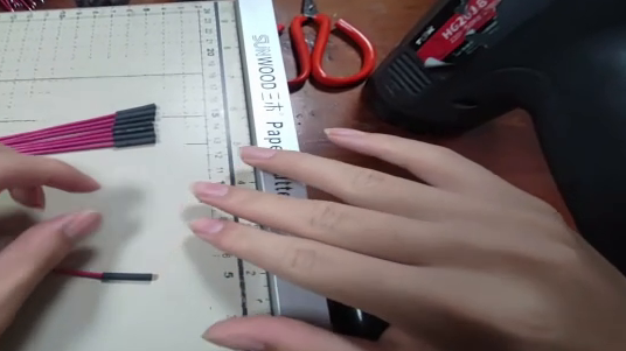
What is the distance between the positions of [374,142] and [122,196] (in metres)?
0.102

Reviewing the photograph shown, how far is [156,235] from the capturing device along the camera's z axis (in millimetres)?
139

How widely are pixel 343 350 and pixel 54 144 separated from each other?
0.150 metres

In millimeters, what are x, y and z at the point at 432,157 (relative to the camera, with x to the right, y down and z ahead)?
(35, -8, 151)

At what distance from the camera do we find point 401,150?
0.505ft

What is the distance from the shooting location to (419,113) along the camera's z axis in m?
0.233

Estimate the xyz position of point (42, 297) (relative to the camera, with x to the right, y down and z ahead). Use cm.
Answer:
(-9.9, 6.4, 11.2)

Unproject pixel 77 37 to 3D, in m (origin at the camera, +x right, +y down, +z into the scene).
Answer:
(-0.123, -0.104, 0.173)

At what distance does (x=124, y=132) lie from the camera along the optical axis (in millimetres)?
153

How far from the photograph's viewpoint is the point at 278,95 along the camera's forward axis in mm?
179

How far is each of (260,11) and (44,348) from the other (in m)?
0.232

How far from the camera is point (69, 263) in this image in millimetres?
121

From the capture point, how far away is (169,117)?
0.167m

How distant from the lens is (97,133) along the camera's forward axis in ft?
0.490

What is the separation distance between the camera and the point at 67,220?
0.105 metres
